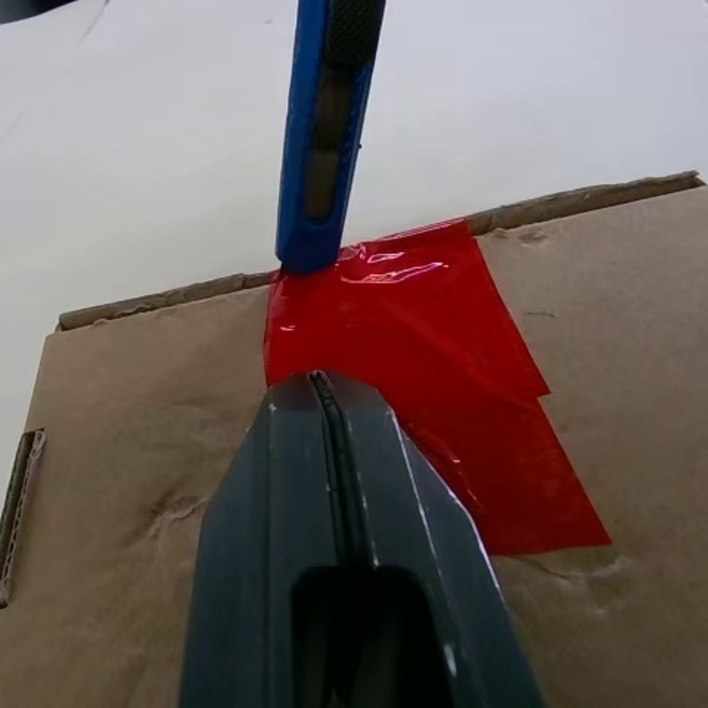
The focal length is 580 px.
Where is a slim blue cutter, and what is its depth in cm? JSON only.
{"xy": [322, 132], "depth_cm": 9.9}
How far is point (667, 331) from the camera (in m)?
0.101
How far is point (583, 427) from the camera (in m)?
0.097
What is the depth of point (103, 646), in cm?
8.2
